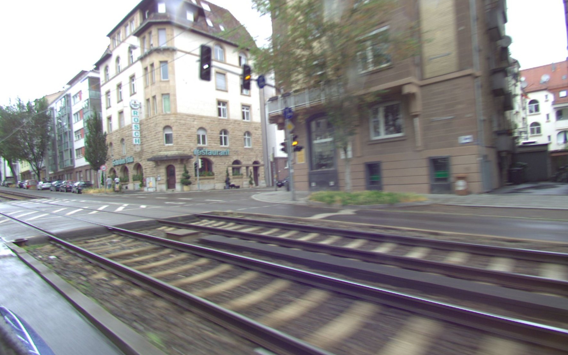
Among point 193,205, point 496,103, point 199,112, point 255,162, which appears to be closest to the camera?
point 193,205

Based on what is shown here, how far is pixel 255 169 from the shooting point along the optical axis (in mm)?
41178

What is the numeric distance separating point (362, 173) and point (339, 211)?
843 cm

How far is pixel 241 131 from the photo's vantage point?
3888cm

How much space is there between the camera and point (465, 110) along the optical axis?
1394cm

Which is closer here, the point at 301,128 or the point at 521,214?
the point at 521,214

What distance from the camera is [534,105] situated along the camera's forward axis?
179 ft

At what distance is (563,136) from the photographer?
48.6 meters

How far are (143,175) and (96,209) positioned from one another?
2459cm

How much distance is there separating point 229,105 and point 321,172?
2210 centimetres

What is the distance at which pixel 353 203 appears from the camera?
474 inches

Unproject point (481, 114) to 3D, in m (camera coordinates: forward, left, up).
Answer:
(14.16, -8.66, 2.68)

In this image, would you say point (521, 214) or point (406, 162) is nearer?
point (521, 214)

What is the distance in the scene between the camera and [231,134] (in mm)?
37746

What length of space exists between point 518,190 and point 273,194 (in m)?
10.3

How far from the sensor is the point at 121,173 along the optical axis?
129 feet

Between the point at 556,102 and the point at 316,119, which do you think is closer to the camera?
the point at 316,119

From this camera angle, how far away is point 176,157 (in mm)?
32283

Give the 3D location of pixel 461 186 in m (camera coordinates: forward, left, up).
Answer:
(13.77, -7.57, -0.35)

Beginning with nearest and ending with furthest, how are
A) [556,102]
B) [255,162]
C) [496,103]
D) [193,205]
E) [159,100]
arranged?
[193,205]
[496,103]
[159,100]
[255,162]
[556,102]

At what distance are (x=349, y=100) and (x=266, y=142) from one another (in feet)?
103

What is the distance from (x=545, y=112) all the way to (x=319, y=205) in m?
55.8

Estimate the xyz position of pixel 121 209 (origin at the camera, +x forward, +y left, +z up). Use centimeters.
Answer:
(1074, 555, -108)
